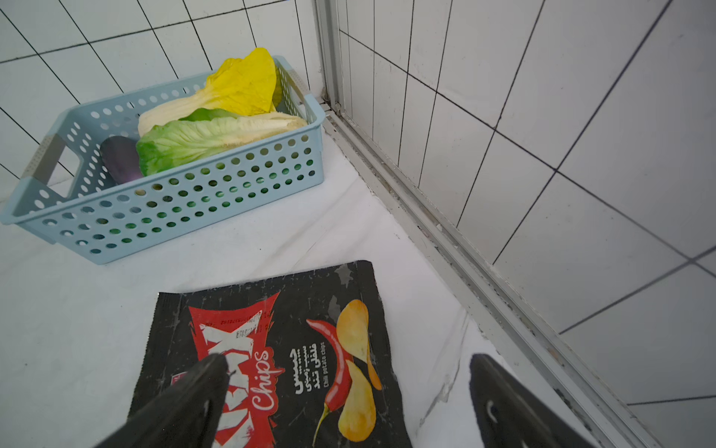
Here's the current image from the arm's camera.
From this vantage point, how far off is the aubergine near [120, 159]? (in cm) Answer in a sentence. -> The distance between the lens and the aubergine near [120, 159] is 31.3 centimeters.
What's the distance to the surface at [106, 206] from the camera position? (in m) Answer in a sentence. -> Along the camera's viewing axis, the surface at [106, 206] is 0.235 meters out.
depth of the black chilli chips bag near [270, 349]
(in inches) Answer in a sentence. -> The estimated depth of the black chilli chips bag near [270, 349] from the camera is 7.7 inches.
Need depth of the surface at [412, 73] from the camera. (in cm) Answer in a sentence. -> The distance from the camera to the surface at [412, 73] is 31.6 centimeters.
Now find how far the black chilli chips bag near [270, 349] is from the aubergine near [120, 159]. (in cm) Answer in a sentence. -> The segment joining the aubergine near [120, 159] and the black chilli chips bag near [270, 349] has a length of 30.3 centimeters.
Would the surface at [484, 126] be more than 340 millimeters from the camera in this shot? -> No.
